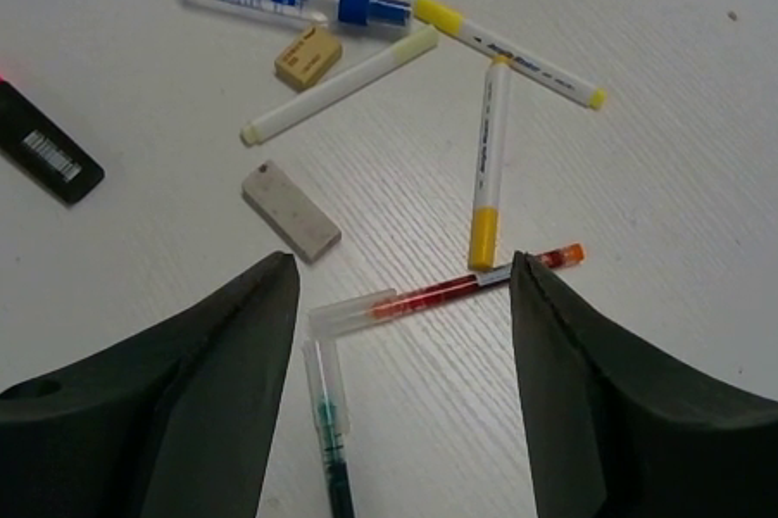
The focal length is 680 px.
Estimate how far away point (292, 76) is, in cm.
36.4
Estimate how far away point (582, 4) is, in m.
0.411
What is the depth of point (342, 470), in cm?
30.2
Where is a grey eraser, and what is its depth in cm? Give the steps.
Position in the image: (290, 209)
Edge pixels: (250, 173), (326, 249)
Size in the image = √((326 - 250)² + (249 - 173)²) = 107 px
True size ≈ 5.5 cm
Distance = focal length · true size / size in the image = 680 · 5.5 / 107 = 35.0 cm
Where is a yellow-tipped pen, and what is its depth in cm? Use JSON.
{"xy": [516, 57], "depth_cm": 38.4}
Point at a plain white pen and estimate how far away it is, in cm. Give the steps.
Position in the image: (338, 88)
Edge pixels: (242, 142), (437, 31)
Size in the image = √((437 - 242)² + (142 - 31)²) = 224 px
True size ≈ 12.5 cm
Distance = focal length · true size / size in the image = 680 · 12.5 / 224 = 37.9 cm
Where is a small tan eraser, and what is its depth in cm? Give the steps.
Position in the image: (307, 57)
Edge pixels: (284, 82), (333, 33)
Size in the image = √((333 - 284)² + (82 - 33)²) = 69 px
True size ≈ 3.8 cm
Distance = focal length · true size / size in the image = 680 · 3.8 / 69 = 37.4 cm
